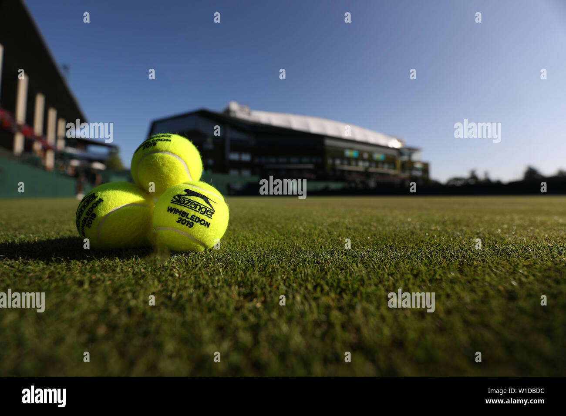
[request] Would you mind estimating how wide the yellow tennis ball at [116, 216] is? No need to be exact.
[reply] I'd put it at 7 centimetres.
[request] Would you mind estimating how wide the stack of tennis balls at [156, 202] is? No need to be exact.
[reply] I'd put it at 12 centimetres.
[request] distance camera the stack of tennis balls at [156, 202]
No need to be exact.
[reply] Looks like 25 centimetres.
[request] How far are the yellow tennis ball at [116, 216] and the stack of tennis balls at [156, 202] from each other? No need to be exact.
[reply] Roughly 4 centimetres in a straight line.
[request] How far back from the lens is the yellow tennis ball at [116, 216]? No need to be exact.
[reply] It's roughly 25 centimetres from the lens.
